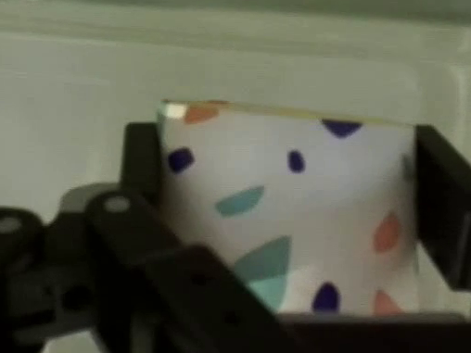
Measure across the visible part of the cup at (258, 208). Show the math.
True span ≈ 5.3 cm
Edge pixels: (162, 205), (415, 213)
Span in the image = √((415 - 162)² + (213 - 205)²) = 253 px
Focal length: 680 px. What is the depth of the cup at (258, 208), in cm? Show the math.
Distance = focal length · true span / span in the image = 680 · 5.3 / 253 = 14.2 cm
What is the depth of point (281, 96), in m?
0.37
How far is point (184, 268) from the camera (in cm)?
9.6
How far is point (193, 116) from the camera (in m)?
0.14
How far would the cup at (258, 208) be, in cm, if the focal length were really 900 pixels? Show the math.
Distance = focal length · true span / span in the image = 900 · 5.3 / 253 = 18.9 cm
